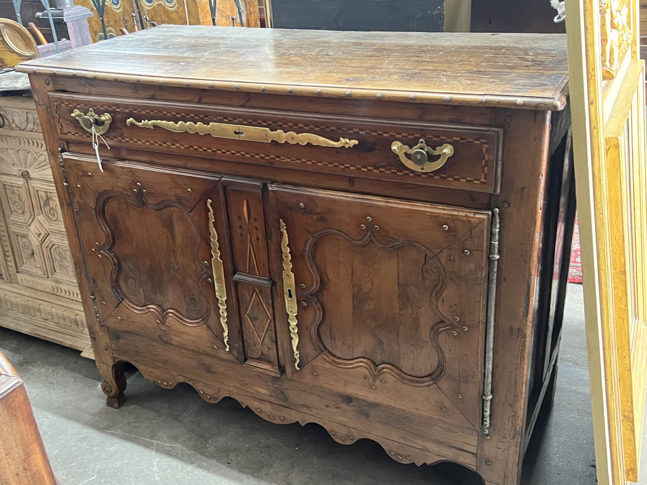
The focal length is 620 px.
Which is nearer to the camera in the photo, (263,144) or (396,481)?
(263,144)

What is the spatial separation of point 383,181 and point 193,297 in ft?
2.13

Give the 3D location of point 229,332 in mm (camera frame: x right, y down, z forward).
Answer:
(-243, 234, 1607)

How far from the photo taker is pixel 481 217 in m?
1.15

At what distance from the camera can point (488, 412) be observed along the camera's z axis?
1.34 meters

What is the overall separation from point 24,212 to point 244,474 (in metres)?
1.11

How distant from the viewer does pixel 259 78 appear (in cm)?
128

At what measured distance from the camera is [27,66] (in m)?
1.49

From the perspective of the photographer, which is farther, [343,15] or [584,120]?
[343,15]

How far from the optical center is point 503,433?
4.43 feet

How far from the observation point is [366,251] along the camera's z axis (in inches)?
51.7

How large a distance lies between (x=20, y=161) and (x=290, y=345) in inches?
42.8

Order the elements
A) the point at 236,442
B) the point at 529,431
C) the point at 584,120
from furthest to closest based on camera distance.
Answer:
the point at 236,442 → the point at 529,431 → the point at 584,120

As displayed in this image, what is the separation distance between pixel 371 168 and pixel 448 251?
0.22m

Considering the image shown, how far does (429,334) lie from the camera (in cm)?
132

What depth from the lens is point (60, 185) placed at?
1.65 metres

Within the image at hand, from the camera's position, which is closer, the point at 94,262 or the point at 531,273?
the point at 531,273

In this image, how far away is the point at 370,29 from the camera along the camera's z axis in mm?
1994

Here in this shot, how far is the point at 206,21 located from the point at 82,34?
236 cm

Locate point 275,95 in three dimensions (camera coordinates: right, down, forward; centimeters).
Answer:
(-10, -30, 125)

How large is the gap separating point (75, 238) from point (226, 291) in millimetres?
492

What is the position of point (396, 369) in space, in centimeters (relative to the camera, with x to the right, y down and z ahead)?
(17, 29, 140)

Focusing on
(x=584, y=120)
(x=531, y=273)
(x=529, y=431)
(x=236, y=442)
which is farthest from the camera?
(x=236, y=442)
